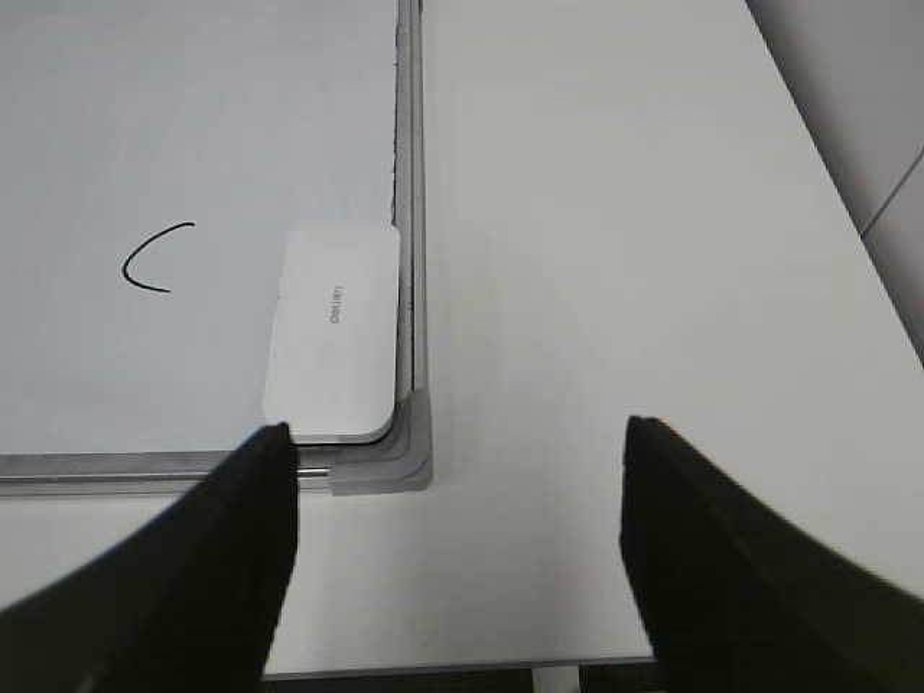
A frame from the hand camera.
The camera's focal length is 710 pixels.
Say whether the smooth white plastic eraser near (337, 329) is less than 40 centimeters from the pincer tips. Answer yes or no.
yes
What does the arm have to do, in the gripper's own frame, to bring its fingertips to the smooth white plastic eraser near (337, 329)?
5.7 centimeters to the left; 7.8 centimeters down; 22.3 centimeters forward
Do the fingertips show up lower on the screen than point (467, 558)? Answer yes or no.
no
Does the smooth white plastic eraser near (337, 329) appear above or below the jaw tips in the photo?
above
